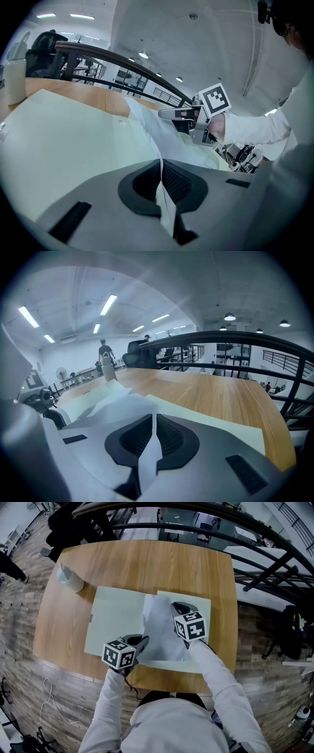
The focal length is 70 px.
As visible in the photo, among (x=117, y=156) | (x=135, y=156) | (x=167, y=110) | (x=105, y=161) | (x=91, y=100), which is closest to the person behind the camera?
(x=105, y=161)

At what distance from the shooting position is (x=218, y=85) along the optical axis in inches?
5.13

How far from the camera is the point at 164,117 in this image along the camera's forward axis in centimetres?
21.3

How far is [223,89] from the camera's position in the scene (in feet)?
0.413

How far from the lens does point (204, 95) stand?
141 mm

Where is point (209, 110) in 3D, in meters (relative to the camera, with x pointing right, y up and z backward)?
(0.111, 0.029, -0.140)

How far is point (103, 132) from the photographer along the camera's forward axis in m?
0.142

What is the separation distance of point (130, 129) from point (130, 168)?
150 millimetres

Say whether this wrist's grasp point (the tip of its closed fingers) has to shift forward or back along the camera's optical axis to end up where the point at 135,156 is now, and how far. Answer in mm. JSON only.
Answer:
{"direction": "forward", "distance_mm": 33}

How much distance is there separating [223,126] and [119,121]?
0.957 ft

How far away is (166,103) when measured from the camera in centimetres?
102.2

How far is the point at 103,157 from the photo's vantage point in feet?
0.335

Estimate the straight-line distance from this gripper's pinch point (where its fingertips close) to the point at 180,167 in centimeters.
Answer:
3.7

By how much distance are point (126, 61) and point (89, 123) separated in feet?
1.976

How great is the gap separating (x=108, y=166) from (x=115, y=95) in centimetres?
42.3

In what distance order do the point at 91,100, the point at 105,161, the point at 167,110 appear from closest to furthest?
the point at 105,161
the point at 167,110
the point at 91,100

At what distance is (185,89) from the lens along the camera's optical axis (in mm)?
5749

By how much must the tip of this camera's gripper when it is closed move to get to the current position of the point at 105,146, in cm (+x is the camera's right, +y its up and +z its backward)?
(-10.7, 1.0, -1.2)

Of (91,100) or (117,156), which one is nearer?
(117,156)

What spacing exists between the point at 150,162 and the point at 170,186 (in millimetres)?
42

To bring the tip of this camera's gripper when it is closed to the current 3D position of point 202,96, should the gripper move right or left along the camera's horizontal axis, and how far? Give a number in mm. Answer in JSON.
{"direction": "right", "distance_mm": 89}

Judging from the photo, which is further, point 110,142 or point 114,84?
point 114,84

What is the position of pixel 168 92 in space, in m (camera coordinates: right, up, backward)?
(0.947, 2.723, -6.204)

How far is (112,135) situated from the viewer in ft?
0.498

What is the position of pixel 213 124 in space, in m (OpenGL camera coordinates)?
(0.148, -0.001, -0.170)

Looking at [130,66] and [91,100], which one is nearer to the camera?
[91,100]

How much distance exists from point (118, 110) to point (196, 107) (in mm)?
270
